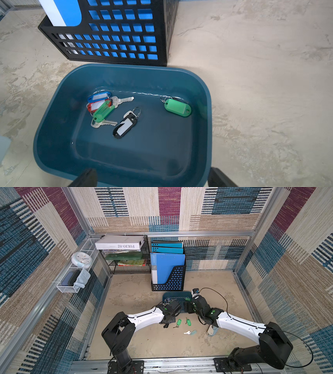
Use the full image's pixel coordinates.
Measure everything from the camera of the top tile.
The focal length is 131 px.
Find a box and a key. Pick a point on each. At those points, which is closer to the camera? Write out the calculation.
Box: pixel (48, 128), depth ≈ 20.8 cm
Key: pixel (124, 125), depth ≈ 24.3 cm
Compare the depths: 20.8 < 24.3
Answer: box
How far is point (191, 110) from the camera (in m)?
0.241
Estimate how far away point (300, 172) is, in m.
0.185
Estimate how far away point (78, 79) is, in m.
0.256
